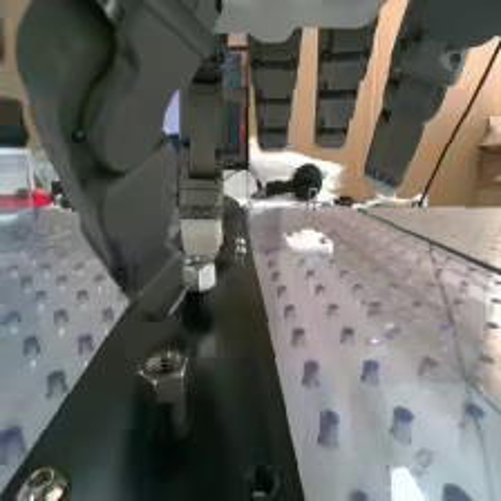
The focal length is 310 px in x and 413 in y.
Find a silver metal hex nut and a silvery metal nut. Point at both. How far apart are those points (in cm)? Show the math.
Silver metal hex nut: at (166, 372), depth ~ 8.3 cm
Silvery metal nut: at (43, 484), depth ~ 6.9 cm
Gap in the image plane ~ 2.9 cm
Depth gap = 8.3 - 6.9 = 1.4 cm
Total distance = sqrt(gap in the image plane**2 + depth gap**2) = sqrt(2.9**2 + 1.4**2) = 3.2 cm
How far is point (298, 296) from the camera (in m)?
0.185
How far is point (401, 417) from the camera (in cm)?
10.0
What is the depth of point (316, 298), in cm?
18.2
